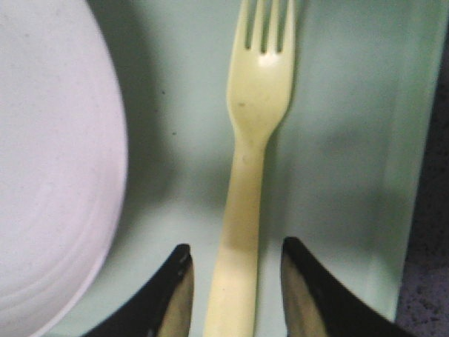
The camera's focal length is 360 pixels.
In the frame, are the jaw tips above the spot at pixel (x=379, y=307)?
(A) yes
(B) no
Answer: A
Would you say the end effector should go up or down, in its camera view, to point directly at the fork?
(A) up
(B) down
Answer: A
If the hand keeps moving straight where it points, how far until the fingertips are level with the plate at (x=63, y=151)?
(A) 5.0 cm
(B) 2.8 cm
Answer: A
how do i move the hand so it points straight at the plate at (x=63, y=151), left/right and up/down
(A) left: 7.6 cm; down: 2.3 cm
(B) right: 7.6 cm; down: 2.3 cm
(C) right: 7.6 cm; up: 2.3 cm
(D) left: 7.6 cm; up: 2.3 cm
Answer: D
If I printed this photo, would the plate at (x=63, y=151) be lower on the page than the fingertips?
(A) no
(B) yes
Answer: A
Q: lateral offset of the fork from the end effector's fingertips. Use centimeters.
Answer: Right: 0.7 cm.
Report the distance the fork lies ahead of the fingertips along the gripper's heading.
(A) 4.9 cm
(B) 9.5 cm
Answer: A
